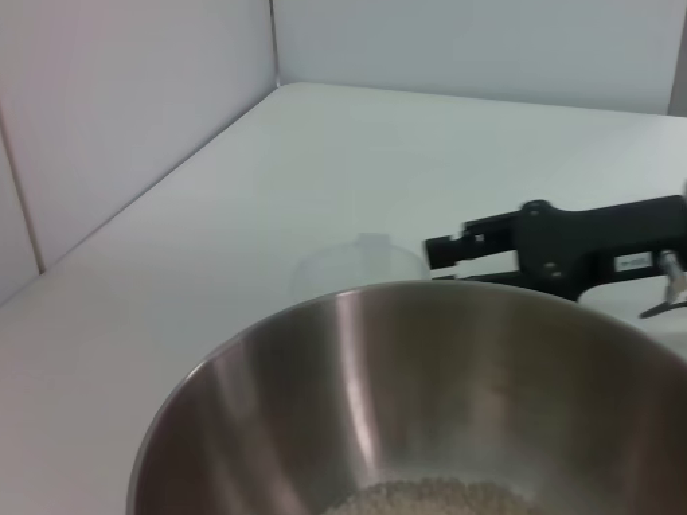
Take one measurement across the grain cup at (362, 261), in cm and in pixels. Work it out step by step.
Real size ≈ 8.6 cm
Endpoints: (293, 274), (413, 252)
Apparent size = sqrt((413 - 293)^2 + (274 - 252)^2) = 122 px
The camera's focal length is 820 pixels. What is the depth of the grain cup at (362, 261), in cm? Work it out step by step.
Depth = focal length * real size / apparent size = 820 * 8.6 / 122 = 57.8 cm
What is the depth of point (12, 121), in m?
0.519
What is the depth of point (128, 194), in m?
0.649
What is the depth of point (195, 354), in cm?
48.9
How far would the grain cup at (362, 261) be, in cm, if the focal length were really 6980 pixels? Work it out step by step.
Depth = focal length * real size / apparent size = 6980 * 8.6 / 122 = 492.0 cm
